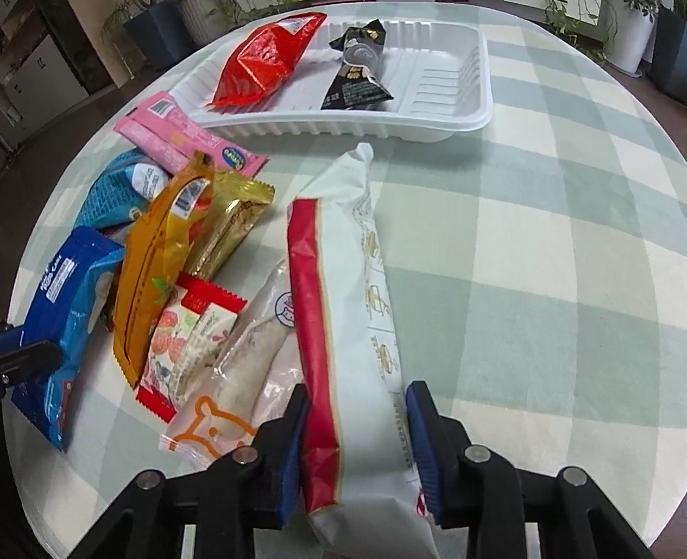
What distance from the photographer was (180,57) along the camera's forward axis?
1.780m

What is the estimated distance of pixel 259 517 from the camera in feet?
0.189

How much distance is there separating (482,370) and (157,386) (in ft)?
0.456

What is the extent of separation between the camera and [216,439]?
0.111m

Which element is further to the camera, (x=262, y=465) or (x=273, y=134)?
(x=273, y=134)

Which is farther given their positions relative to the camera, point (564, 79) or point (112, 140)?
point (112, 140)

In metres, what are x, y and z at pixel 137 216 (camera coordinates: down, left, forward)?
(-0.046, 0.140, 0.192)

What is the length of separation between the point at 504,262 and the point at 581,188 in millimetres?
80

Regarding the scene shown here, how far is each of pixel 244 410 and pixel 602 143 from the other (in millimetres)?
271

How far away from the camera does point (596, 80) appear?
0.680 feet

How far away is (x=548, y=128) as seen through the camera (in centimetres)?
18.0

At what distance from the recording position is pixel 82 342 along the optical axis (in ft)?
0.444

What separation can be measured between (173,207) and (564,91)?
11.65 inches

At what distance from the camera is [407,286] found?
0.465ft

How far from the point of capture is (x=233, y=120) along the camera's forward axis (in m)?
0.187

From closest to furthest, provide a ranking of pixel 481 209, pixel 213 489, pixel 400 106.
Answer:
pixel 213 489
pixel 481 209
pixel 400 106

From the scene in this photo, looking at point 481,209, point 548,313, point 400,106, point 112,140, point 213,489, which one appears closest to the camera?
point 213,489

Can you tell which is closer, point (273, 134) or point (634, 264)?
point (634, 264)

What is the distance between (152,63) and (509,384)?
109.48 inches

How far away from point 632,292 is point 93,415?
0.290 metres

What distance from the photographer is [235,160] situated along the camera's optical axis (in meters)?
0.188

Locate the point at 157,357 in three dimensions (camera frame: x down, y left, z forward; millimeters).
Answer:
(32, 82, 127)

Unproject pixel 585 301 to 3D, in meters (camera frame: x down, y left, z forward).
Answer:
(0.008, -0.110, 0.122)
